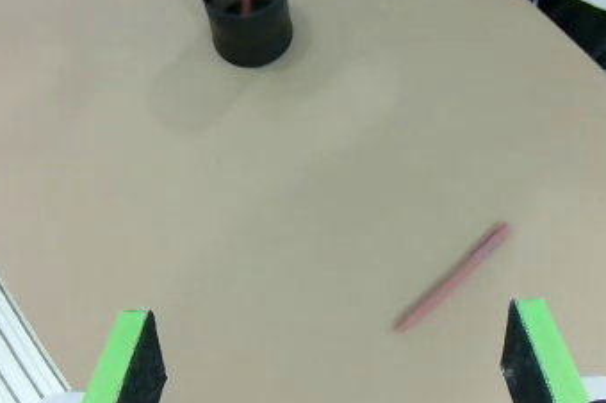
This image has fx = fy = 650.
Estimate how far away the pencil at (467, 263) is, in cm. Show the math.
Actual span ≈ 14.0 cm
Opposite edges: (398, 330), (509, 224)
Span in the image = √((509 - 398)² + (330 - 224)²) = 153 px
Depth = focal length × actual span / span in the image = 650 × 14.0 / 153 = 59.5 cm
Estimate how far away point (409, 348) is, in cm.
54.1
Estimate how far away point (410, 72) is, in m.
0.64
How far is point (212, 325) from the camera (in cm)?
55.0
